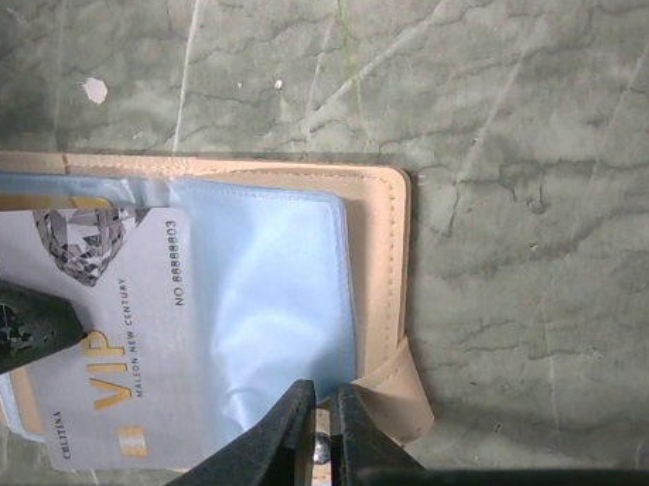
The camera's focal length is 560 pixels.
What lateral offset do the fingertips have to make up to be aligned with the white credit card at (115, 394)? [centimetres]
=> 6.8 centimetres to the left
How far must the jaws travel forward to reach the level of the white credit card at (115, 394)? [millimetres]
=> 11 millimetres
